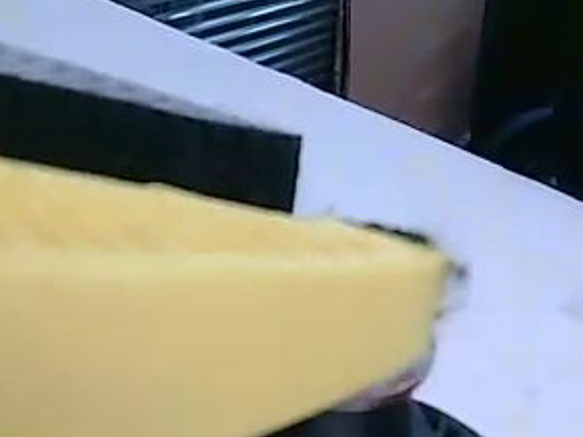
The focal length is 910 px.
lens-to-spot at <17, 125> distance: 9 centimetres
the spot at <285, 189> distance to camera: 10 centimetres
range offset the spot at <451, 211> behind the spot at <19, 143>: 33 centimetres
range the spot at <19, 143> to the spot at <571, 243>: 36 centimetres
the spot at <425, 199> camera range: 43 centimetres
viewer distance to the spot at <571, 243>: 41 centimetres
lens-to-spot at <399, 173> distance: 45 centimetres
